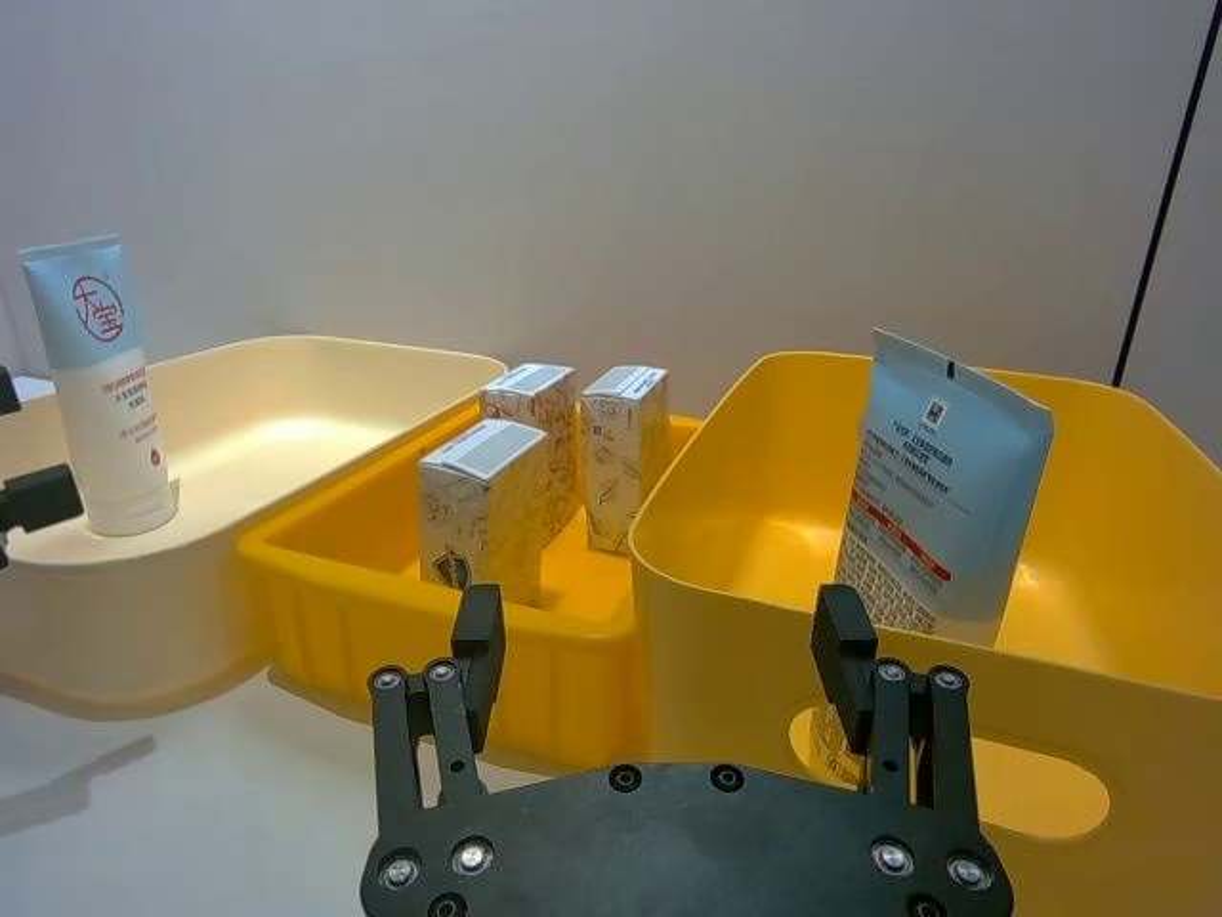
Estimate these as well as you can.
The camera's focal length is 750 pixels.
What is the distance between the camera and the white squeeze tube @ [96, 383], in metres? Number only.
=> 0.423
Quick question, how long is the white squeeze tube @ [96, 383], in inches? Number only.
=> 6.9
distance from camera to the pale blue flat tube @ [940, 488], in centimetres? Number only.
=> 20.6
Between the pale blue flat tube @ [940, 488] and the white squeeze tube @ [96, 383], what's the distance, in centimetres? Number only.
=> 44.4
